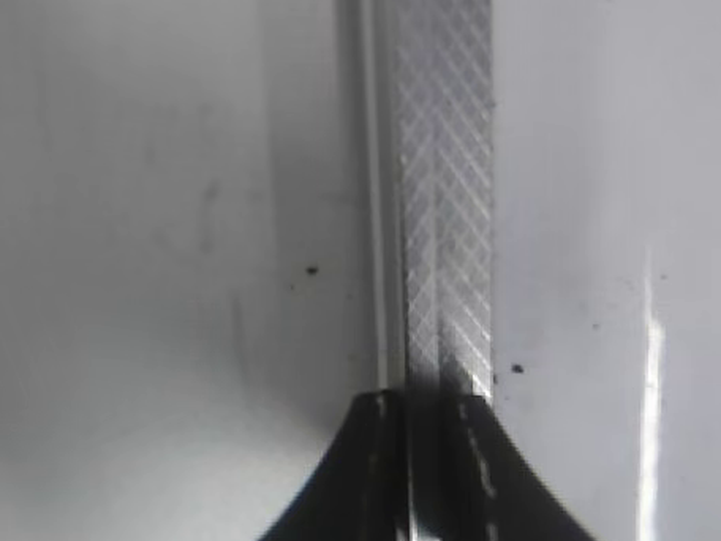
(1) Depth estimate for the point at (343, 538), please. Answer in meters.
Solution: 0.080 m, roughly.
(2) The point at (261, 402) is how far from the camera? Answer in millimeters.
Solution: 119 mm.
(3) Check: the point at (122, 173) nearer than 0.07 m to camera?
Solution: Nope
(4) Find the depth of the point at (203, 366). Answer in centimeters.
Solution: About 11.5 cm from the camera.
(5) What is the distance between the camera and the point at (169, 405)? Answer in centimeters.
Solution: The camera is 11.6 cm from the point at (169, 405).
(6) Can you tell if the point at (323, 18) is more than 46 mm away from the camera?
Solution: Yep
